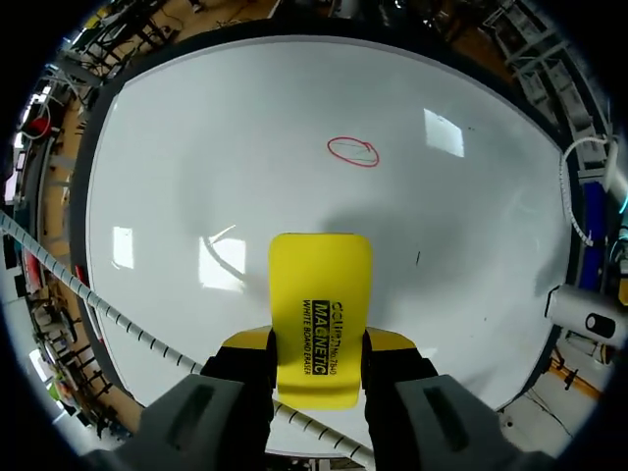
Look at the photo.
the spot at pixel 345,223 camera distance (millimetres) ... 167
estimated depth of the whiteboard seen at 196,148 (millimetres) ... 160
range delta the spot at pixel 456,129 minus the spot at pixel 340,343 (millimetres) ... 71
viewer distance to the spot at pixel 196,191 (millimetres) ... 163
line length the whiteboard seen at 196,148 to the spot at pixel 343,289 (millimetres) ... 183
depth to the spot at pixel 373,113 (millimetres) ... 160
the spot at pixel 343,289 z distance from camera (millimetres) ... 90
the spot at pixel 343,143 camera distance (millimetres) ... 162
